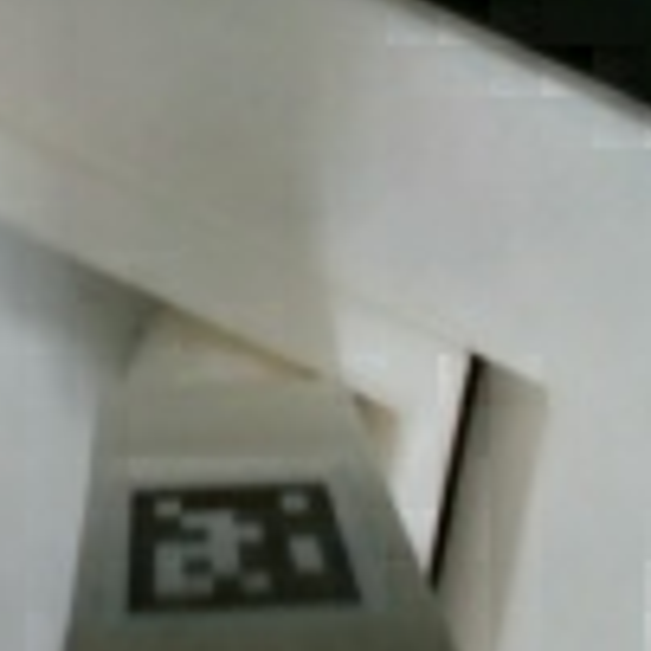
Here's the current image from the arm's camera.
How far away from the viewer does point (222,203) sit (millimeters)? 123
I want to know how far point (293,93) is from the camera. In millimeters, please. 122
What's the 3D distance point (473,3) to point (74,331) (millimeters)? 64
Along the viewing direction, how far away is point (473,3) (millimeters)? 149
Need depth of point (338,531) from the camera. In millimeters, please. 89
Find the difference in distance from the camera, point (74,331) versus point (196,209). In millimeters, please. 27
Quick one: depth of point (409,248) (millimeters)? 126
